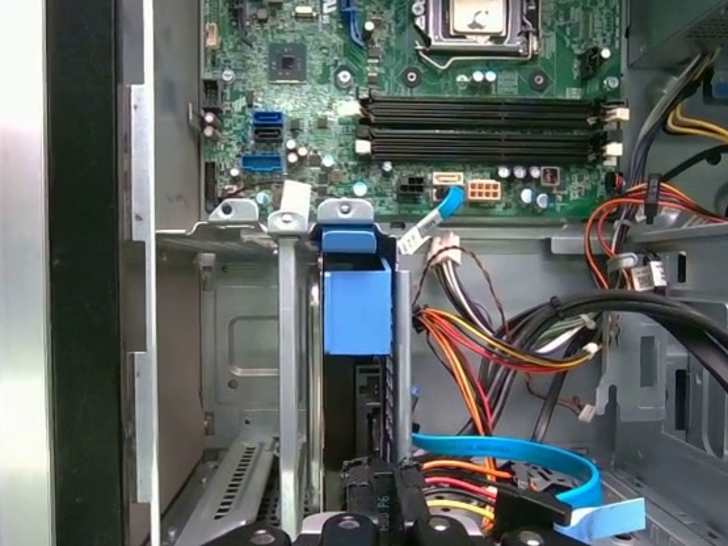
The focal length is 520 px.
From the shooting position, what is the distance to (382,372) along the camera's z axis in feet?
0.55

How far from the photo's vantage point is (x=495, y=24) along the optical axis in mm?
308

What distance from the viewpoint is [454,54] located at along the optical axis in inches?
12.16

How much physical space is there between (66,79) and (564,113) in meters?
0.26

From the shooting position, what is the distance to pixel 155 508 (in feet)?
0.49

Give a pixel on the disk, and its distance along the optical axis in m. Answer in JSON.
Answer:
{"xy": [356, 311], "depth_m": 0.163}

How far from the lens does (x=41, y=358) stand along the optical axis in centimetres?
31.0

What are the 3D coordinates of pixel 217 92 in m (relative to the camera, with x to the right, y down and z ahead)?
(-0.084, -0.103, 0.297)

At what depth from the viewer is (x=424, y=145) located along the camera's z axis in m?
0.30

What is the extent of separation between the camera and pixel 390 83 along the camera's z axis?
30.7cm

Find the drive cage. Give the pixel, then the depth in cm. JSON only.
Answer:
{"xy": [247, 215], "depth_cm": 15.9}

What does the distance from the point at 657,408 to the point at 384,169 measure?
19.6 cm

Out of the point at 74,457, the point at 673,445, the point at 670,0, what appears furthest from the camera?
the point at 670,0

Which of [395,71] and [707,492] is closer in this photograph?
[707,492]

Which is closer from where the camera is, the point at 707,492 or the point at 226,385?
the point at 707,492

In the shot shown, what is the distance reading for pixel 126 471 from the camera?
14.4 centimetres

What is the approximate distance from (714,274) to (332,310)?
7.42 inches

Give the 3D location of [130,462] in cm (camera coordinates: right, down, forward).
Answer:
(-6.8, 5.5, 14.6)

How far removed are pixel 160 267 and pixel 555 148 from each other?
0.751 ft
